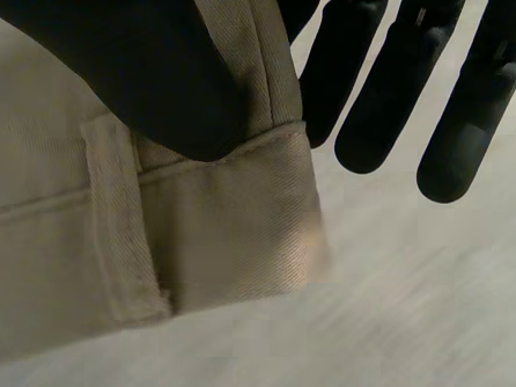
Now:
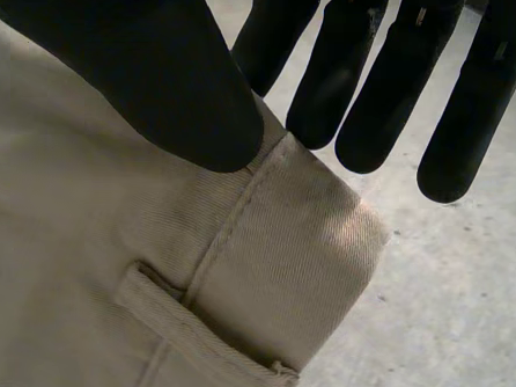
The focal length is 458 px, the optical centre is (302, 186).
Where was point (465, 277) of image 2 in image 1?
out of view
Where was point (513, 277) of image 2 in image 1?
out of view
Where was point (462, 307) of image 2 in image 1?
out of view
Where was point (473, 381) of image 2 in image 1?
out of view
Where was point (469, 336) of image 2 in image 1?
out of view
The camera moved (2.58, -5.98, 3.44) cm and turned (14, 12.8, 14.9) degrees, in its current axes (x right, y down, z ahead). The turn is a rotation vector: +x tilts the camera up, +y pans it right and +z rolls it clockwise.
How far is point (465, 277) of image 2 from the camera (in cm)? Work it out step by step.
In image 1: out of view, so can't triangulate
Depth: about 64.6 cm
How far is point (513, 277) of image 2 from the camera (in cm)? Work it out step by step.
In image 1: out of view, so can't triangulate
Depth: about 66.4 cm
